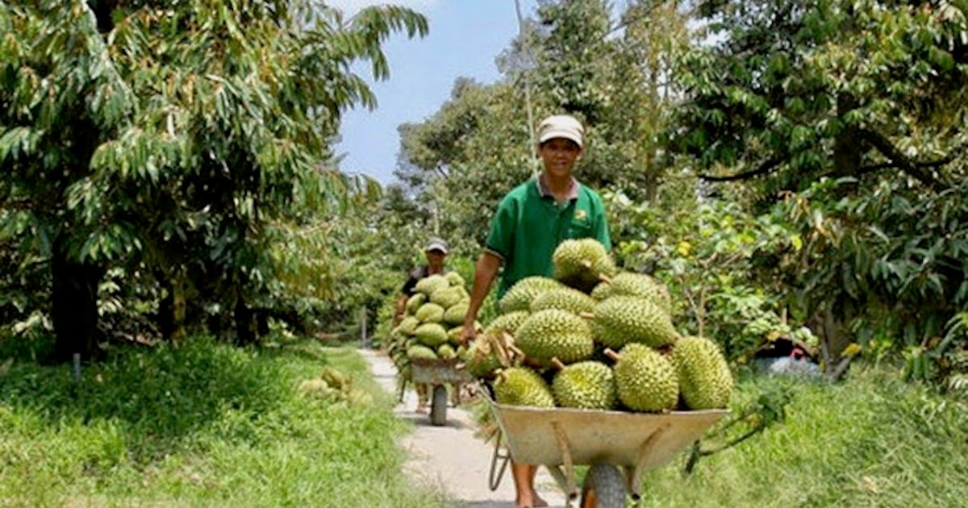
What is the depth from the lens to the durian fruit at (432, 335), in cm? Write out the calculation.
Opposite edges: (413, 335), (448, 335)
True size parallel to the image plane ≈ 34.8 cm
Size in the image = 448 - 413 = 35 px
Focal length ≈ 950 px
Distance from the camera = focal length · true size / size in the image = 950 · 34.8 / 35 = 944.6 cm
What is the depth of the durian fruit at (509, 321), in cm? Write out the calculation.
Opposite edges: (484, 329), (526, 318)
True size parallel to the image plane ≈ 18.3 cm
Size in the image = √((526 - 484)² + (329 - 318)²) = 43 px
Distance from the camera = focal length · true size / size in the image = 950 · 18.3 / 43 = 404.3 cm
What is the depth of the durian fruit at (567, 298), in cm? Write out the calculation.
Opposite edges: (533, 300), (596, 302)
True size parallel to the image plane ≈ 26.1 cm
Size in the image = √((596 - 533)² + (302 - 300)²) = 63 px
Distance from the camera = focal length · true size / size in the image = 950 · 26.1 / 63 = 393.6 cm
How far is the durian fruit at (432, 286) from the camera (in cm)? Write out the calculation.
Opposite edges: (416, 292), (445, 277)
True size parallel to the image plane ≈ 34.3 cm
Size in the image = √((445 - 416)² + (292 - 277)²) = 33 px
Distance from the camera = focal length · true size / size in the image = 950 · 34.3 / 33 = 987.4 cm
